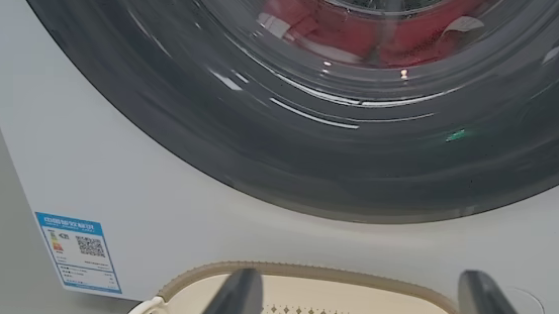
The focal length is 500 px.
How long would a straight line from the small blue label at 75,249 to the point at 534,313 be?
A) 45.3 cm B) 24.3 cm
A) 45.3 cm

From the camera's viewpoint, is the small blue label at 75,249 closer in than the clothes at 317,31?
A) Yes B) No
B) No

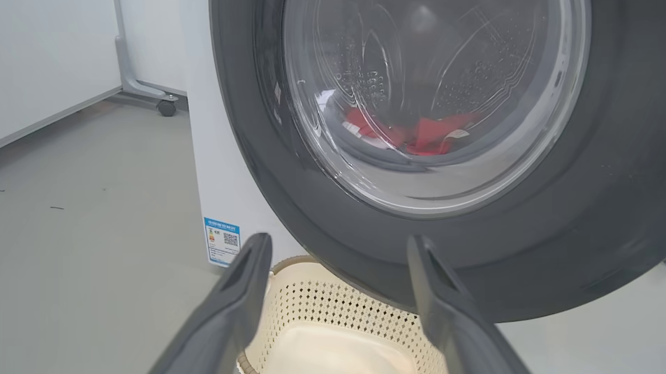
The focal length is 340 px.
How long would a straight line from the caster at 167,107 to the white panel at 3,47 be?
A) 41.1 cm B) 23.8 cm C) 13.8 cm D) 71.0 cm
A) 41.1 cm

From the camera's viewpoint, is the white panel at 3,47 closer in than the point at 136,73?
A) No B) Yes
B) Yes

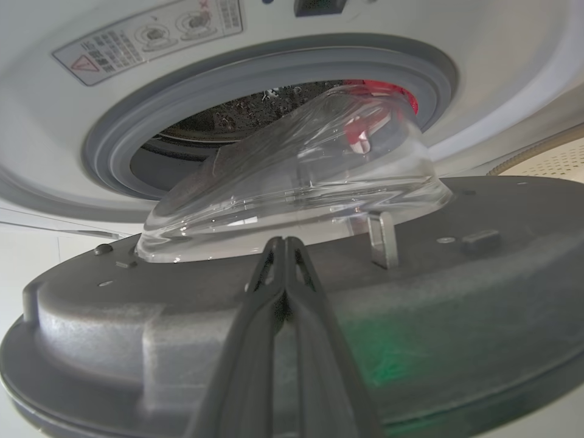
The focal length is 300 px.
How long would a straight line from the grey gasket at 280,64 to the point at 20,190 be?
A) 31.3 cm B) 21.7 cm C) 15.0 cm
B) 21.7 cm

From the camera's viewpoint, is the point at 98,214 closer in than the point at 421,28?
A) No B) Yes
A) No

